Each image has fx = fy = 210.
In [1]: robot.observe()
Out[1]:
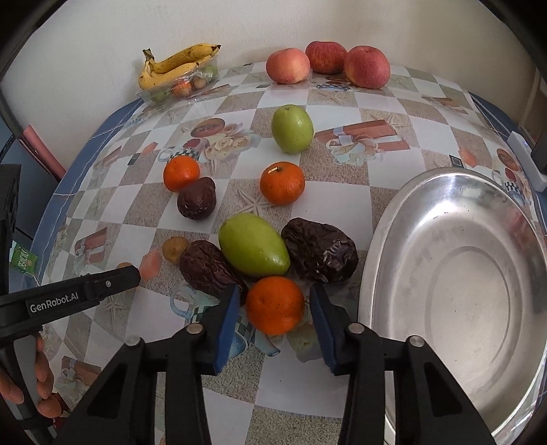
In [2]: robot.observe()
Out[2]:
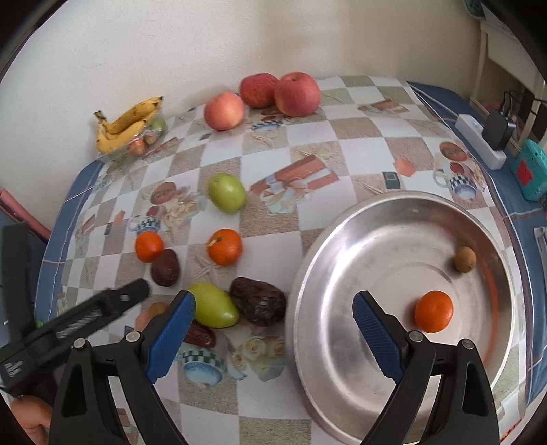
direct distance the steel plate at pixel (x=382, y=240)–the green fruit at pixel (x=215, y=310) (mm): 168
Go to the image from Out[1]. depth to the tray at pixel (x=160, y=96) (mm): 349
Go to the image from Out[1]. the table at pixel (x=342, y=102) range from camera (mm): 223
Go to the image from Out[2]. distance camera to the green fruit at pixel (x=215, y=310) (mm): 165
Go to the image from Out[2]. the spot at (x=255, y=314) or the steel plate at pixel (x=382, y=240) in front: spot at (x=255, y=314)
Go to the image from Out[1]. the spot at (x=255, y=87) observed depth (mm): 289
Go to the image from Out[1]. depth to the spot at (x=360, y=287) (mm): 104
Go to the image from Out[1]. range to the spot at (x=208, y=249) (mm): 142
